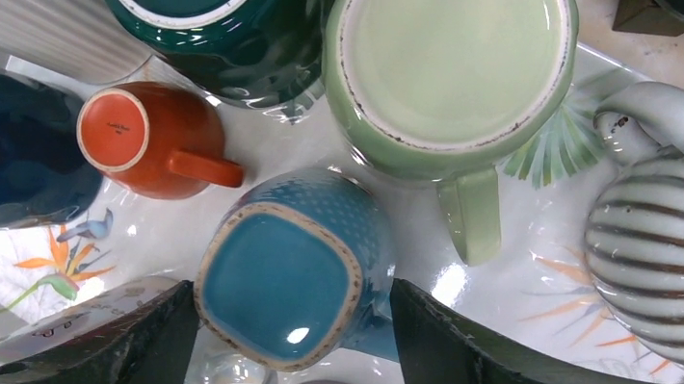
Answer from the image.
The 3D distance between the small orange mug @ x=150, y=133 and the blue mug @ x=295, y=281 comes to 10.7 cm.
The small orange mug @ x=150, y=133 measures 7.2 cm across.
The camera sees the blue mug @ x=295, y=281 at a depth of 12.7 cm.
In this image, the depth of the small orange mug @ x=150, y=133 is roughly 18.6 cm.
